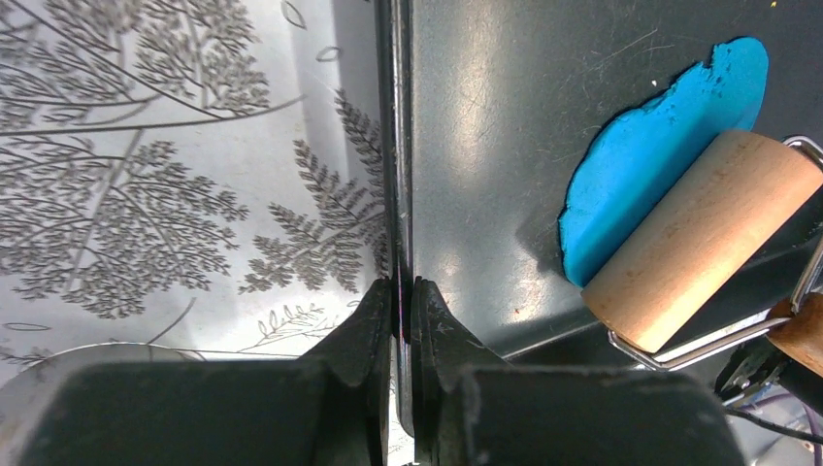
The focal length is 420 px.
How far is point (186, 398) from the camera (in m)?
0.031
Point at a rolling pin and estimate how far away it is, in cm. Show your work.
Location: (749, 182)
Endpoints: (663, 198), (736, 270)
Apparent size = √((736 - 663)² + (270 - 198)²) = 103 px
Real size ≈ 4.1 cm
Distance from the camera = focal length × real size / apparent size = 420 × 4.1 / 103 = 16.7 cm
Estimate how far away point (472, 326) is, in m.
0.191
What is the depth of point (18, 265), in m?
0.106
